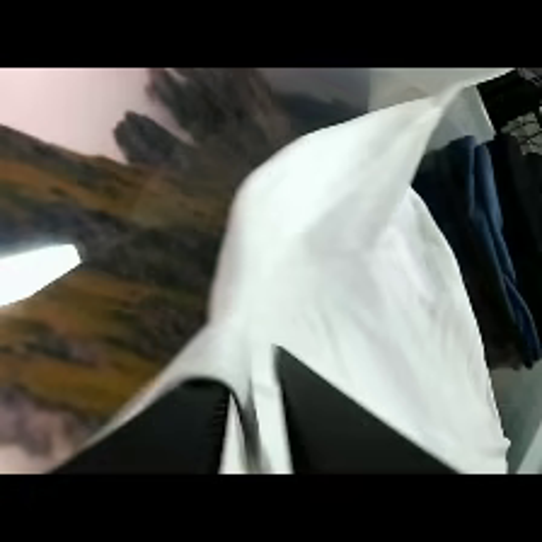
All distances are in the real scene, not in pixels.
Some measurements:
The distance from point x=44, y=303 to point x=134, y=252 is 8.5 cm.
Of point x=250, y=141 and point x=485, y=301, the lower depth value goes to point x=250, y=141.
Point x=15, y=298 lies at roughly 37.1 cm from the camera.
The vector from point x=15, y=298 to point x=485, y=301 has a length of 69.2 cm.
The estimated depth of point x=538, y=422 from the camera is 87.5 cm.
